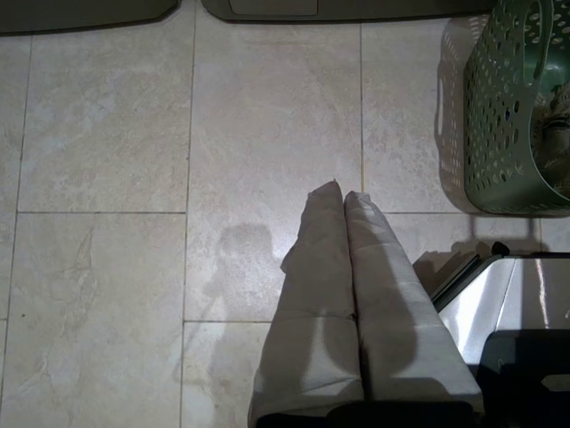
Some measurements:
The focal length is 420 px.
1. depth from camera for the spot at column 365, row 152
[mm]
822
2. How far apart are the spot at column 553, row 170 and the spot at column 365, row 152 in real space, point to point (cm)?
33
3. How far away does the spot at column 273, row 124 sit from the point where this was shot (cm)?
85
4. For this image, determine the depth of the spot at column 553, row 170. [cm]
69
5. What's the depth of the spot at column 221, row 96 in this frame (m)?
0.86
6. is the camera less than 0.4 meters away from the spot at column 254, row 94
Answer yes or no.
no
